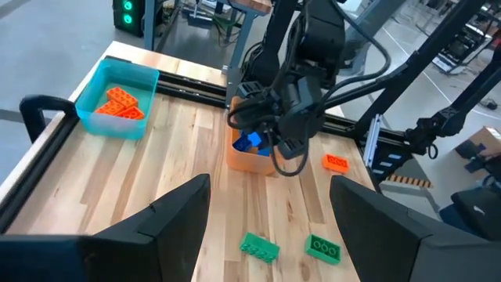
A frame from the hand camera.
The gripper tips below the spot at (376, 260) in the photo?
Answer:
No.
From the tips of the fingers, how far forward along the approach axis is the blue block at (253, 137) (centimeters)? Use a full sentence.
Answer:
The gripper's remaining advance to be level with the blue block at (253, 137) is 32.6 centimeters.
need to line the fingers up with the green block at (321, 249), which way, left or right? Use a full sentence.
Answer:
To reach the green block at (321, 249), the hand has to go right.
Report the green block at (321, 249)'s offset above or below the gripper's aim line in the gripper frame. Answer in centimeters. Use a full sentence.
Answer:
The TCP, moving up or down in the gripper's own frame to center on the green block at (321, 249), needs to go 29.8 centimeters down.
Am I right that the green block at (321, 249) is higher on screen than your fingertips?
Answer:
No.
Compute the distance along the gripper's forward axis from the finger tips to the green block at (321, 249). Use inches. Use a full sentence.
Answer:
Only counting the approach direction, the green block at (321, 249) is forward of the fingertip plane by 11.3 inches.
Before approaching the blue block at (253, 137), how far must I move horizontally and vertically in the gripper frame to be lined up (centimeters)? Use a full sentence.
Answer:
To center the blue block at (253, 137) on the tool axis, the gripper moves 1.0 centimeters left and 8.7 centimeters down.
